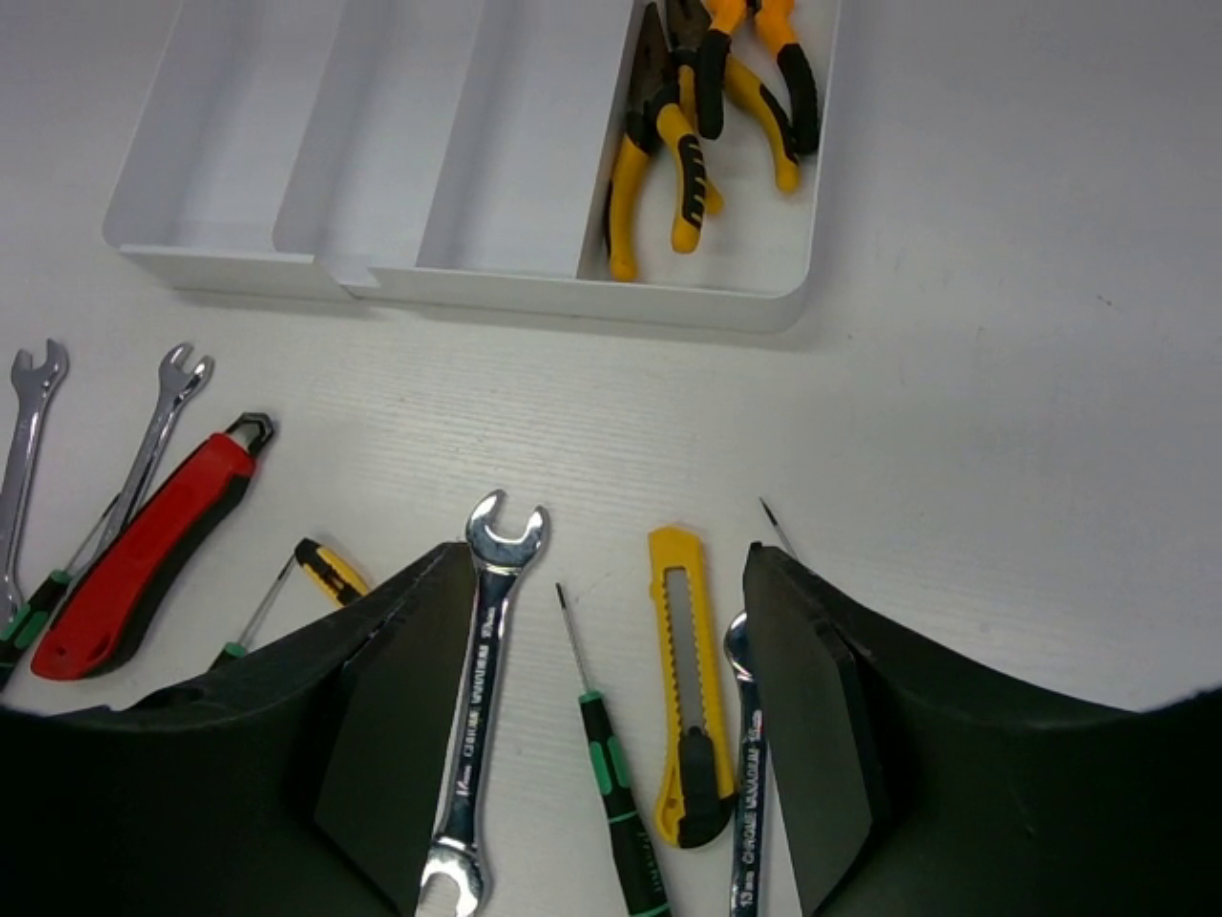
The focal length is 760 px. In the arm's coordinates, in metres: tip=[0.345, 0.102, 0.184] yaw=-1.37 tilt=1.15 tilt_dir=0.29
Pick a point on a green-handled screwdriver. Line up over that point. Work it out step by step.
Green-handled screwdriver: pixel (642, 887)
Where the gripper would land: (687, 622)
Error right in the picture ≈ -0.019 m
Error up in the picture ≈ -0.100 m
Picture right, in the arm's axes = (cos(yaw), sin(yaw)) = (cos(-1.37), sin(-1.37)) = (0.199, -0.980)
Picture up, in the arm's axes = (-sin(yaw), cos(yaw)) = (0.980, 0.199)
Move = error right × picture right + error up × picture up = -0.019 × (0.199, -0.980) + (-0.100) × (0.980, 0.199) = (-0.102, -0.001) m
Goal = tip + move = (0.345, 0.102) + (-0.102, -0.001) = (0.243, 0.101) m
Distance to move = √((-0.102)² + (-0.001)²) = 0.102 m
Lined up to begin with (within 0.02 m)? 0.102 ≥ 0.02, so no
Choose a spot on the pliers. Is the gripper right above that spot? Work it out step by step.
Pliers: pixel (753, 96)
Where the gripper would land: (687, 622)
Error right in the picture ≈ 0.040 m
Error up in the picture ≈ 0.249 m
Picture right, in the arm's axes = (cos(yaw), sin(yaw)) = (cos(-1.37), sin(-1.37)) = (0.199, -0.980)
Picture up, in the arm's axes = (-sin(yaw), cos(yaw)) = (0.980, 0.199)
Move = error right × picture right + error up × picture up = 0.040 × (0.199, -0.980) + 0.249 × (0.980, 0.199) = (0.252, 0.010) m
Goal = tip + move = (0.345, 0.102) + (0.252, 0.010) = (0.597, 0.112) m
Distance to move = √(0.252² + 0.010²) = 0.252 m
Lined up (within 0.02 m)? 0.252 ≥ 0.02, so no
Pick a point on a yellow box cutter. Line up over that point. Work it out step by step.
Yellow box cutter: pixel (697, 801)
Where the gripper would land: (687, 622)
Error right in the picture ≈ 0.002 m
Error up in the picture ≈ -0.070 m
Picture right, in the arm's axes = (cos(yaw), sin(yaw)) = (cos(-1.37), sin(-1.37)) = (0.199, -0.980)
Picture up, in the arm's axes = (-sin(yaw), cos(yaw)) = (0.980, 0.199)
Move = error right × picture right + error up × picture up = 0.002 × (0.199, -0.980) + (-0.070) × (0.980, 0.199) = (-0.068, -0.016) m
Goal = tip + move = (0.345, 0.102) + (-0.068, -0.016) = (0.277, 0.086) m
Distance to move = √((-0.068)² + (-0.016)²) = 0.070 m
Lined up to begin with (within 0.02 m)? 0.070 ≥ 0.02, so no
